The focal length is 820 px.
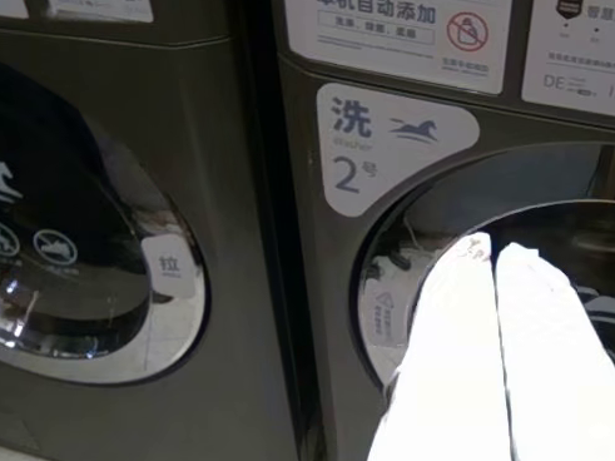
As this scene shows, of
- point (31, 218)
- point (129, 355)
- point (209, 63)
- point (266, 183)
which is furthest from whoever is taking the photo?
point (129, 355)

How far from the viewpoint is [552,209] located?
74.6cm

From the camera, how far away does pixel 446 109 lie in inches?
27.65

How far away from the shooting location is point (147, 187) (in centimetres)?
92.3

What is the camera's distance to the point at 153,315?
1.06 meters

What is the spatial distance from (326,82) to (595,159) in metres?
0.24

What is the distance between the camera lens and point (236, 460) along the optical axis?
127.3cm

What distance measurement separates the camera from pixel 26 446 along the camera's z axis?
57.63 inches

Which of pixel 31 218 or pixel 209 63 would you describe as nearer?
pixel 209 63

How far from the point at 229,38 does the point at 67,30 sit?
14.6cm

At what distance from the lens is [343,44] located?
0.70 m

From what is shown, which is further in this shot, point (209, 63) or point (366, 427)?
point (366, 427)

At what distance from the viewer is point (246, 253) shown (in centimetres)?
96.4

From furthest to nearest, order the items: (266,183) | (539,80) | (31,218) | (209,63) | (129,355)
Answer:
(129,355), (31,218), (266,183), (209,63), (539,80)

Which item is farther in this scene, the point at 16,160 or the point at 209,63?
the point at 16,160

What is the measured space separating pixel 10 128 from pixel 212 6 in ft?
0.98

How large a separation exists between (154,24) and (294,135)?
0.15 meters

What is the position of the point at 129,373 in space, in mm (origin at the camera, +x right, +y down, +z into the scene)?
(-240, 198, 1161)

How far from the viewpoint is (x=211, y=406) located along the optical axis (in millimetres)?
1191

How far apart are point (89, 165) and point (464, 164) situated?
414mm

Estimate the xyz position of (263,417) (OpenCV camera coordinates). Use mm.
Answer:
(-60, 267, 1177)

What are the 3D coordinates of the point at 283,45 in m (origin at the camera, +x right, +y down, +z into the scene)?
(-0.017, -0.157, 0.740)

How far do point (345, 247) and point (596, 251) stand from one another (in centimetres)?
25.7
